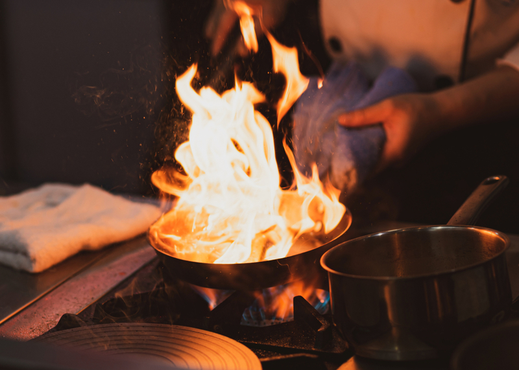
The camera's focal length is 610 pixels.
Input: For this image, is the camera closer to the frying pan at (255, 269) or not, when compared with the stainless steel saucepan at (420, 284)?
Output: No
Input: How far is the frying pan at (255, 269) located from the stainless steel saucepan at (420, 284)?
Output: Approx. 197 mm
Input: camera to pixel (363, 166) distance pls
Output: Approx. 1004 mm
